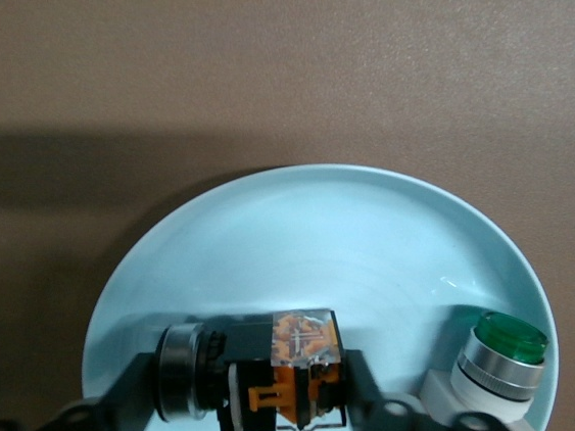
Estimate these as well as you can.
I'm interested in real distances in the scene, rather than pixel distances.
d(the point at <372, 257>, the point at <440, 233>): 3 centimeters
3D dist the point at <300, 232> to the point at <539, 406>: 12 centimeters
dist the point at <100, 370> to the point at <345, 193>: 12 centimeters
measured depth of the point at <345, 193>: 15 centimeters
the point at <273, 285> range from camera: 16 centimeters
